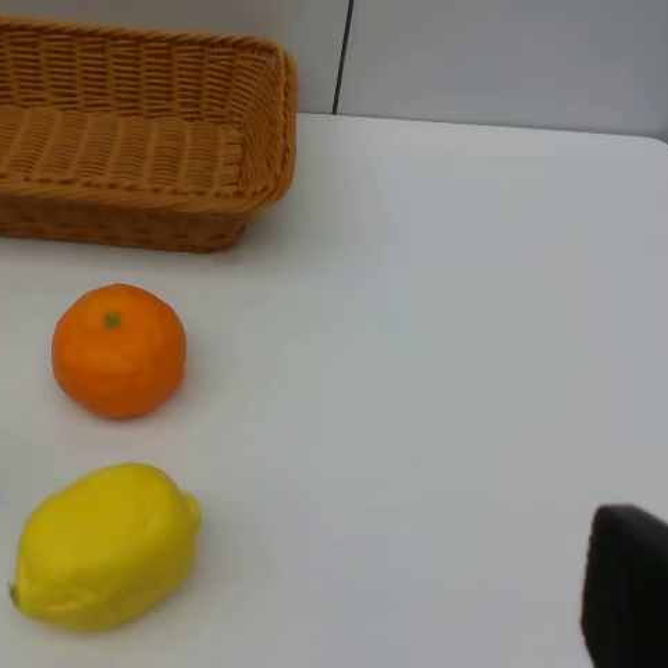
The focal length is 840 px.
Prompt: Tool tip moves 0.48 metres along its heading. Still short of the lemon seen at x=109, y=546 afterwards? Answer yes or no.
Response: No.

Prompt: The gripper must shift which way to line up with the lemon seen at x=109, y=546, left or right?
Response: Left.

